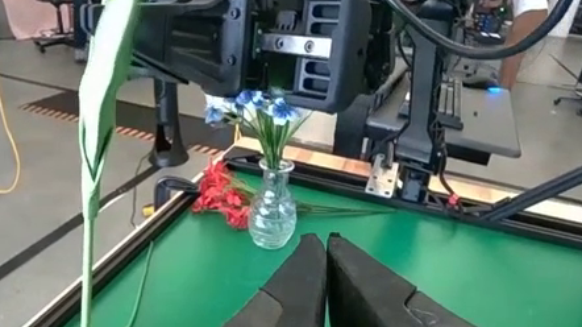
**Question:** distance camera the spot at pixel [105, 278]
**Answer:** 55.0 cm

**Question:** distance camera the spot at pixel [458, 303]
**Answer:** 58.1 cm

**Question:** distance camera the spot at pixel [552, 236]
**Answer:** 73.8 cm

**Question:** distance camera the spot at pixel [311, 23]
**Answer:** 21.7 cm

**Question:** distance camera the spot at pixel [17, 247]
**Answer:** 191.8 cm

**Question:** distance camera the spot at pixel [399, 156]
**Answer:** 74.5 cm

